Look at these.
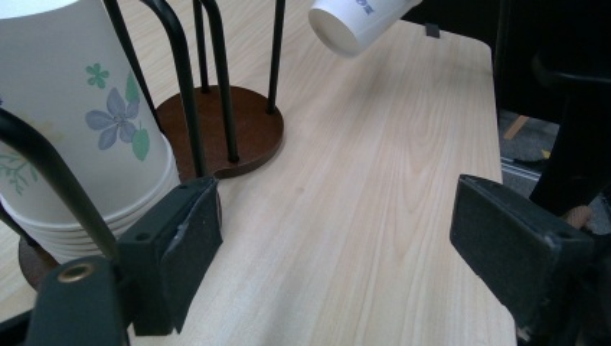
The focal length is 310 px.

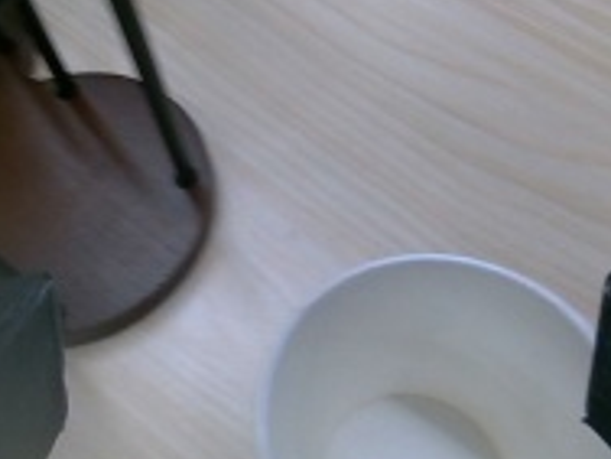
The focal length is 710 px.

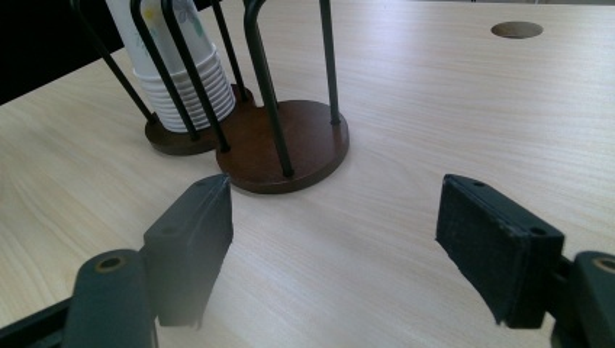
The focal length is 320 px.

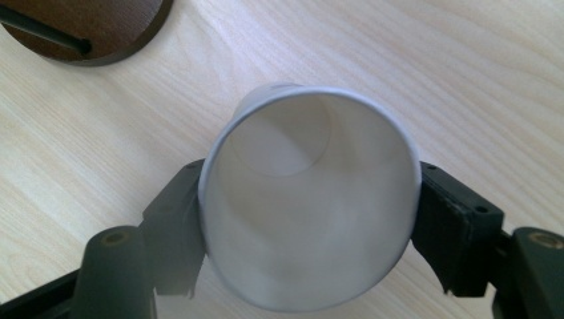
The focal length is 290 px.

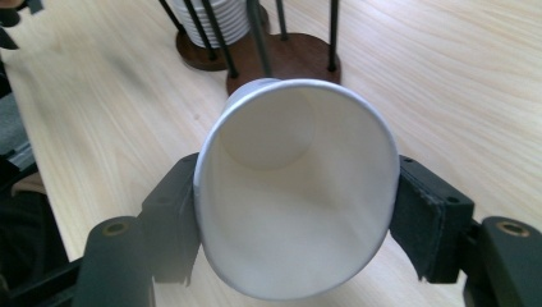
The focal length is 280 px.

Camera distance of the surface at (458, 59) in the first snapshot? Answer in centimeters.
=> 41.2
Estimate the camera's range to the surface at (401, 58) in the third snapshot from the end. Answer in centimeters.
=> 33.9
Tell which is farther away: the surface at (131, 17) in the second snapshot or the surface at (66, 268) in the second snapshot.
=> surface at (66, 268) in the second snapshot
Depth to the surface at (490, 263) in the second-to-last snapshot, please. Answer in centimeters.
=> 6.8
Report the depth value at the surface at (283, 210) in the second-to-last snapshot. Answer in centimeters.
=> 12.9
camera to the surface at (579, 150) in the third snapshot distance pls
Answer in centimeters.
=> 20.7
